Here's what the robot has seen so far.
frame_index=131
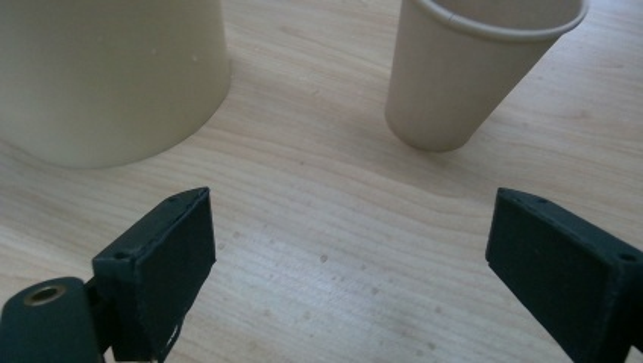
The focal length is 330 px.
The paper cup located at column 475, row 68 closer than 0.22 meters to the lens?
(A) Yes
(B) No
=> A
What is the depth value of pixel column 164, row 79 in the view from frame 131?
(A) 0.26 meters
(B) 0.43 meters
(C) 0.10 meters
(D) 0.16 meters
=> D
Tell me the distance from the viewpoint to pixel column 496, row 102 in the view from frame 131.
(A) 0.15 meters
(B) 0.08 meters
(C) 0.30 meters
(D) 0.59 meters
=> A
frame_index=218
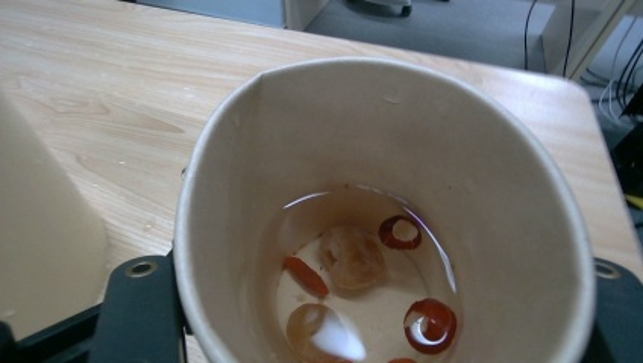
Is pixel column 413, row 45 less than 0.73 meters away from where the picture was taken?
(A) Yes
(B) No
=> B
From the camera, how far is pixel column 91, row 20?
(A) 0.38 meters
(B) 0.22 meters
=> A
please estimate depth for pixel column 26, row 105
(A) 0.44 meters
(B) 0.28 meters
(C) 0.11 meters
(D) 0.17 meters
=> B
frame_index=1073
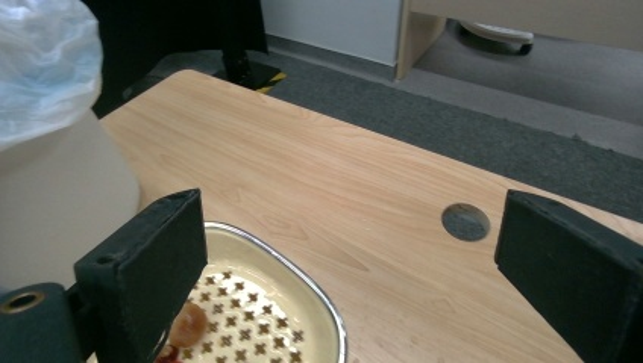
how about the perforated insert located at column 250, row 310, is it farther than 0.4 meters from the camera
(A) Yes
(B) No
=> B
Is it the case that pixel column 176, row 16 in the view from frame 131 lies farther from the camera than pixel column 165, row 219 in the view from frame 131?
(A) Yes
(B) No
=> A
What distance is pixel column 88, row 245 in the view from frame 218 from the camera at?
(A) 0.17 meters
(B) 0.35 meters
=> A
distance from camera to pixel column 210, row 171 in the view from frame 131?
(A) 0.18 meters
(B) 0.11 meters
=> A
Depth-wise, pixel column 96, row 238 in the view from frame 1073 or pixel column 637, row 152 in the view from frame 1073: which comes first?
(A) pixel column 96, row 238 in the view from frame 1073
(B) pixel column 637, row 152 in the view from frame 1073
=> A
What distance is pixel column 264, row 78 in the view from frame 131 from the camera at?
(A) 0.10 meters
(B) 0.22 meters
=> B
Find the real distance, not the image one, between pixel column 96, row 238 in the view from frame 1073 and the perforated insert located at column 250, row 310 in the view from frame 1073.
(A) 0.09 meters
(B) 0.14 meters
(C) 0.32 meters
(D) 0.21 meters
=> D
